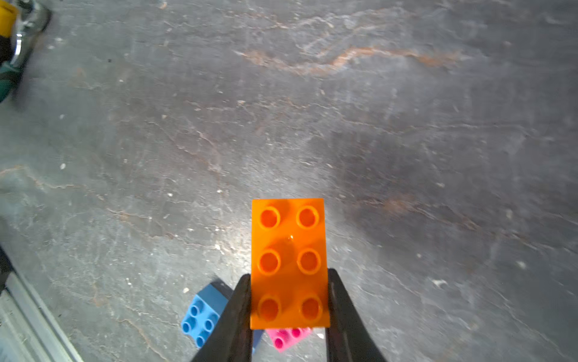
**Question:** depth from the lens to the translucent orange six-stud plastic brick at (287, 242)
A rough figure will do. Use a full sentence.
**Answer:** The distance between the lens and the translucent orange six-stud plastic brick at (287, 242) is 9cm.

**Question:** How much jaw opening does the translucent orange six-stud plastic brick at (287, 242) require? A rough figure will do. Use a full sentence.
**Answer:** Width-wise, the translucent orange six-stud plastic brick at (287, 242) comes in at 3cm.

